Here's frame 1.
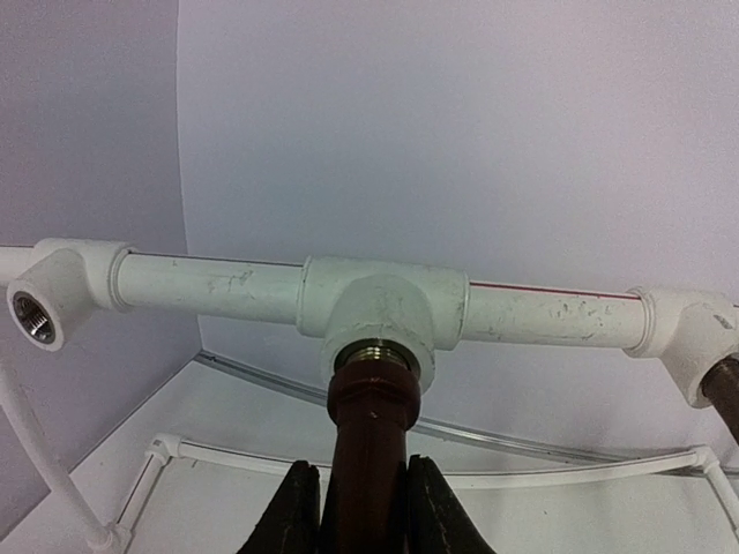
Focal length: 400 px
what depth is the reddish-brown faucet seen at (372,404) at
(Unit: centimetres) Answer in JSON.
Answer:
{"value_cm": 9.9}
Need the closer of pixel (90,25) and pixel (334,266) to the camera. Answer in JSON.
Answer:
{"value": "pixel (334,266)"}
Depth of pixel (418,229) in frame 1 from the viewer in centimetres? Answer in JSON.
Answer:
{"value_cm": 50.9}
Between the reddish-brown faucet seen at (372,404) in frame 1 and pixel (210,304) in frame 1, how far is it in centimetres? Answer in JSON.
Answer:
{"value_cm": 8.6}
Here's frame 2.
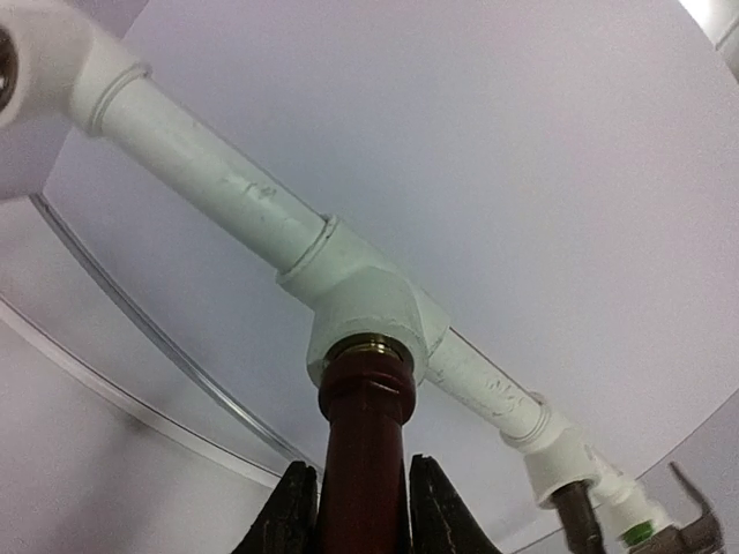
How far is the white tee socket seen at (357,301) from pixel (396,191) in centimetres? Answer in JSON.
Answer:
{"value_cm": 38.0}
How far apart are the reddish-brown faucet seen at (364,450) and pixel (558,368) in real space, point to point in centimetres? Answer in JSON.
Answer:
{"value_cm": 54.3}
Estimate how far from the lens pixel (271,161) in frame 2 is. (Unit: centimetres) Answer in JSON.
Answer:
{"value_cm": 49.2}
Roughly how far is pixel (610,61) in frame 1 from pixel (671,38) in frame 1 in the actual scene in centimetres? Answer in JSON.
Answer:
{"value_cm": 9.1}
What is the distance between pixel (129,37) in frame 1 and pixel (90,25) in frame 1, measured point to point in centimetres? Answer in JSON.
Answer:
{"value_cm": 7.1}
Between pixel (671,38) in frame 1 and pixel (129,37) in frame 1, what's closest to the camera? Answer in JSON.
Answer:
{"value": "pixel (671,38) in frame 1"}
